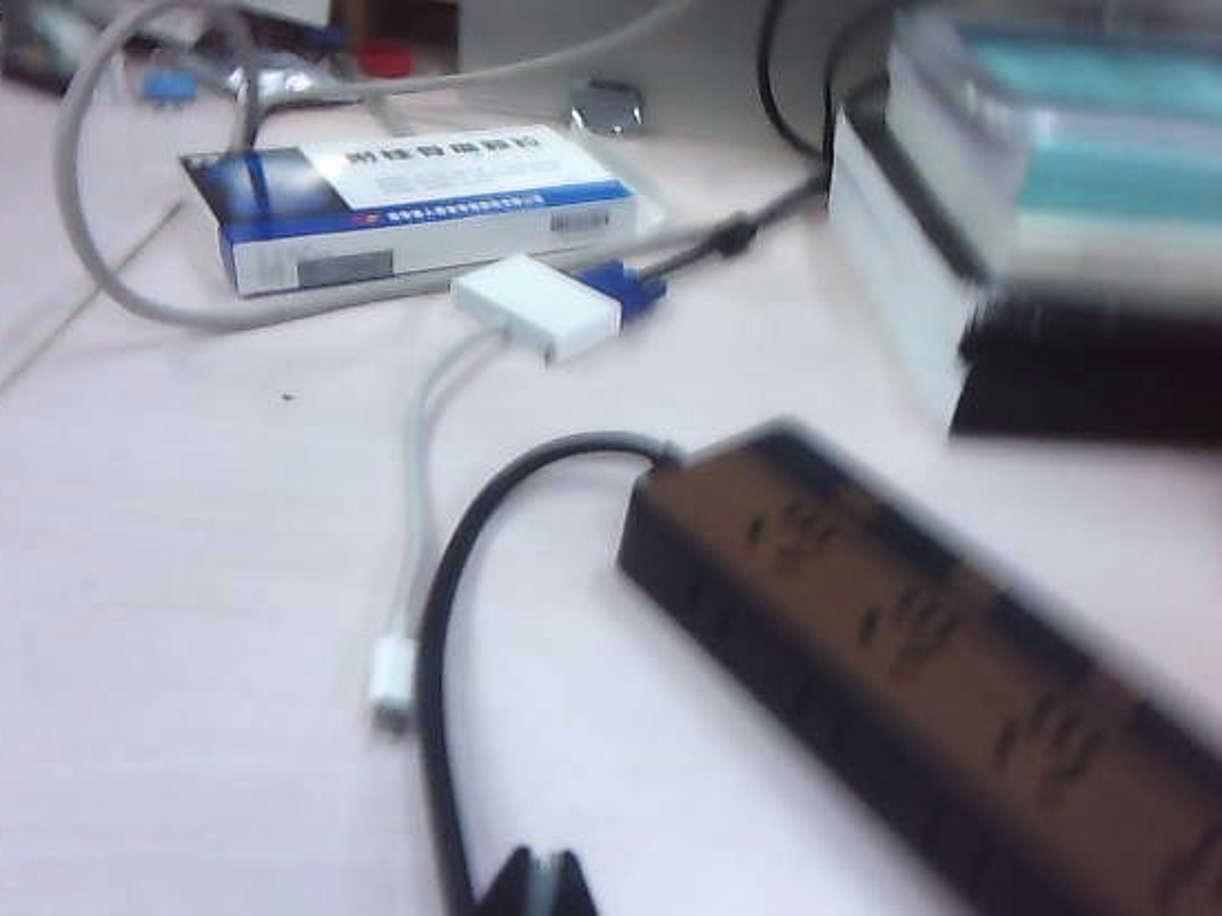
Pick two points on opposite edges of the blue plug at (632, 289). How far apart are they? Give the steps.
Actual span ≈ 2.8 cm
Edge pixels: (606, 264), (650, 306)
Span in the image = √((650 - 606)² + (306 - 264)²) = 61 px
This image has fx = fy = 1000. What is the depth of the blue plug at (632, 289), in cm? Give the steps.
Depth = focal length × actual span / span in the image = 1000 × 2.8 / 61 = 45.9 cm
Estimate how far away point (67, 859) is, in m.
0.220
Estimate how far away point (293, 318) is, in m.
0.404
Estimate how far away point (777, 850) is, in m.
0.245
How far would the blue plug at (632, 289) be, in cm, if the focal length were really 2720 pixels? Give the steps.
Depth = focal length × actual span / span in the image = 2720 × 2.8 / 61 = 124.9 cm
